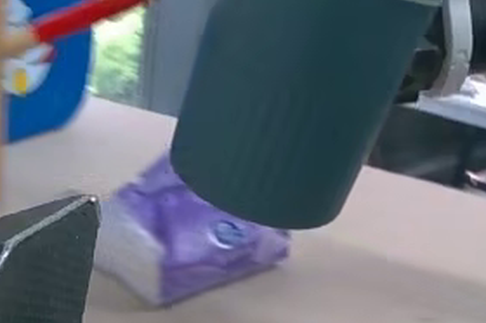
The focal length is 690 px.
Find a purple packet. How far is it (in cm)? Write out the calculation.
Pixel: (186, 245)
Endpoints: (109, 195), (236, 281)
Apparent size = √((236 − 109)² + (281 − 195)²) = 153 px
True size ≈ 9.4 cm
Depth = focal length × true size / apparent size = 690 × 9.4 / 153 = 42.4 cm
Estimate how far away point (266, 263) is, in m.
0.454
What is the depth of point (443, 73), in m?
0.345
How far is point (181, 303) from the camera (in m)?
0.407
